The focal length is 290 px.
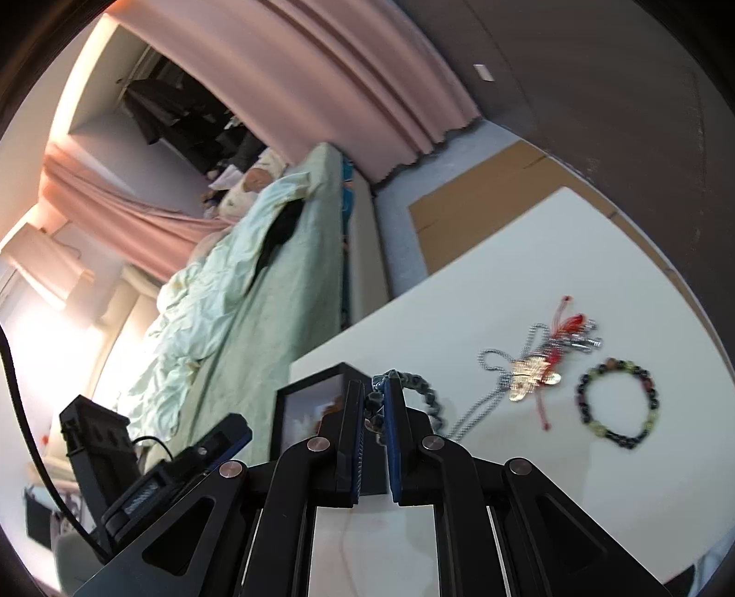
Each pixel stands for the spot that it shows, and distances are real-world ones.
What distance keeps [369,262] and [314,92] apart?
1.038 metres

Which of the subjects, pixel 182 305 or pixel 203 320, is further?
pixel 182 305

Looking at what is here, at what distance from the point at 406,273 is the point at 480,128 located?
1021mm

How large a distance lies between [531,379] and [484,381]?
41 mm

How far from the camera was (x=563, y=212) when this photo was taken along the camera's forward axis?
0.760 feet

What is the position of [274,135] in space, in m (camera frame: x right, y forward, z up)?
(-0.518, 1.350, 0.918)

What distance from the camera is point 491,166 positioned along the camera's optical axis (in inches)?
42.40

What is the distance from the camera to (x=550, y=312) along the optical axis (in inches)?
7.86

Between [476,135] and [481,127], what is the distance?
87 millimetres

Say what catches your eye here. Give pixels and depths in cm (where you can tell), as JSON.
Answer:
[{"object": "chain necklace", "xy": [528, 368]}, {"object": "dark bead bracelet", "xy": [424, 395]}, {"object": "tabletop", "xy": [528, 256], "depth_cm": 24.1}]

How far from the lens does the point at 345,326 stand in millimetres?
627

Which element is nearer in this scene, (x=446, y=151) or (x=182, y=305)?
(x=182, y=305)

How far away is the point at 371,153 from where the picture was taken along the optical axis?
1.453m

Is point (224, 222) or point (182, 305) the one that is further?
point (224, 222)

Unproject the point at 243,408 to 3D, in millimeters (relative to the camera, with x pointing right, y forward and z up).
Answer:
(-217, 437, -189)

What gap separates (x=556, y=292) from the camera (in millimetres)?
203

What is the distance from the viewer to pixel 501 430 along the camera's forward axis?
0.179m

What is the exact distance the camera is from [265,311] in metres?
0.605
